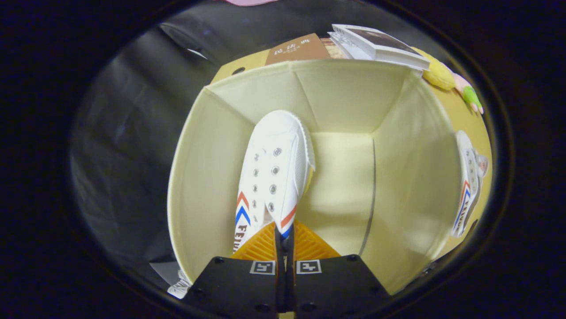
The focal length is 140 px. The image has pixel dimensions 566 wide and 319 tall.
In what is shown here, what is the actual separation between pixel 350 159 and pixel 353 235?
13.6cm

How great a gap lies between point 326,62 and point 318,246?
15.5 centimetres

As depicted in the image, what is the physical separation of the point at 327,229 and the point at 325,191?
0.07 m

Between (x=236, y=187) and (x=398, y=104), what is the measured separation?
21.9 centimetres

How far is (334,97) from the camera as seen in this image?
0.404ft

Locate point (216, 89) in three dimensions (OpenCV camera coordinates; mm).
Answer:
(-73, -91, 119)

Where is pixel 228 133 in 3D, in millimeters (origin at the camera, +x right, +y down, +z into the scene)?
(-70, -44, 161)

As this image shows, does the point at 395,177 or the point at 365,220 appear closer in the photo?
the point at 395,177

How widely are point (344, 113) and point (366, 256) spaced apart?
0.24 m

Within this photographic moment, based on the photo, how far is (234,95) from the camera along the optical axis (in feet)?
0.43

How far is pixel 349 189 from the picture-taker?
8.03 inches

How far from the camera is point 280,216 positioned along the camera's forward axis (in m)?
0.12

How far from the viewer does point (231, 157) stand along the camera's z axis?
0.17 meters

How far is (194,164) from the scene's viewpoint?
12.0 centimetres

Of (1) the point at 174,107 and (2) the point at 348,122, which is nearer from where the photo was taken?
(2) the point at 348,122

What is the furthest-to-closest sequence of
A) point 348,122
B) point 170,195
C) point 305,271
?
point 348,122 → point 170,195 → point 305,271

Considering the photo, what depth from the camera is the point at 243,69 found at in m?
0.39

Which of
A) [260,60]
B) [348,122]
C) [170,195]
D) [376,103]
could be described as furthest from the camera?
[260,60]

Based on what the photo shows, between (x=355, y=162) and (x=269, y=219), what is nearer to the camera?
(x=269, y=219)

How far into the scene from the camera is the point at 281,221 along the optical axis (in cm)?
11.4

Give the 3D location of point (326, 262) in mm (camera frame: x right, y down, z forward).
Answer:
(22, 63, 61)

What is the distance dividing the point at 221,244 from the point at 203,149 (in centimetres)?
13.4

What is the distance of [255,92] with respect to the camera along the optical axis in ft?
0.42
